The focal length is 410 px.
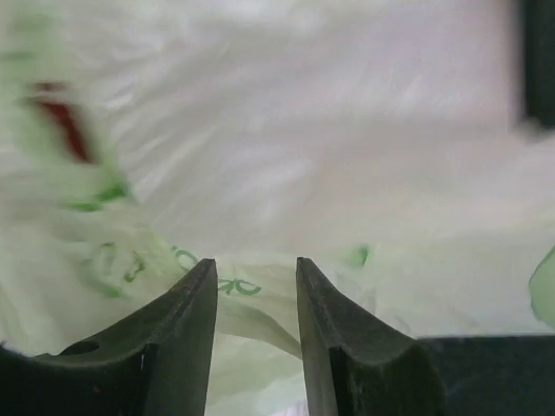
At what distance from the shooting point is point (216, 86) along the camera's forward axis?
0.802ft

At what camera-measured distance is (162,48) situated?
0.242 m

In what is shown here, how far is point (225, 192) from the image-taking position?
0.250 metres

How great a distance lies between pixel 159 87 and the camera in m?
0.243

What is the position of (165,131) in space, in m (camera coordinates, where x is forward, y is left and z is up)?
(0.248, 0.067, 0.046)

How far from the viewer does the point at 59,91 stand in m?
0.239

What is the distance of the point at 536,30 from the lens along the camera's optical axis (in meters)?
0.088

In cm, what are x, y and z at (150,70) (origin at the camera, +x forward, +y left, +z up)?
(24.2, 7.5, 8.1)

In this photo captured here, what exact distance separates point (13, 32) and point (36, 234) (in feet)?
0.390

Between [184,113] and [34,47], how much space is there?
0.094 m

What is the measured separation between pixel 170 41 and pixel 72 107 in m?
0.070

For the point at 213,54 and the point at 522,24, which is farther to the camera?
the point at 213,54

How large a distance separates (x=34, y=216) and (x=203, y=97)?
12.5 centimetres

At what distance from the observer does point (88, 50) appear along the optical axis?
239 millimetres

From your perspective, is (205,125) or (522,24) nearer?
(522,24)

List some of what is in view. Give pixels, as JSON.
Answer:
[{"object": "printed bag", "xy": [279, 136]}]

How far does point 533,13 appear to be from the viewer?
87 mm
